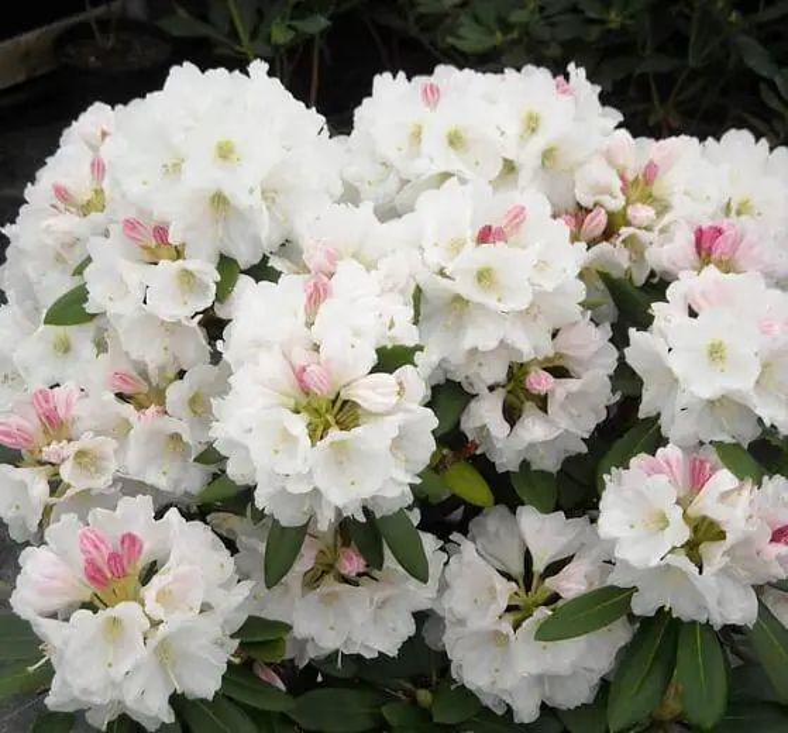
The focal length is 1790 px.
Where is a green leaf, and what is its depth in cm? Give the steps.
Pixel: (701, 675)
Edges: (695, 622), (706, 729)
Size in the image = √((706 - 695)² + (729 - 622)²) = 108 px
True size ≈ 7.0 cm
Depth = focal length · true size / size in the image = 1790 · 7.0 / 108 = 116.0 cm
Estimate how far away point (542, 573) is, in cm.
121.8
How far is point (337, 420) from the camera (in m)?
1.125
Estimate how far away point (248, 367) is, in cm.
112.1
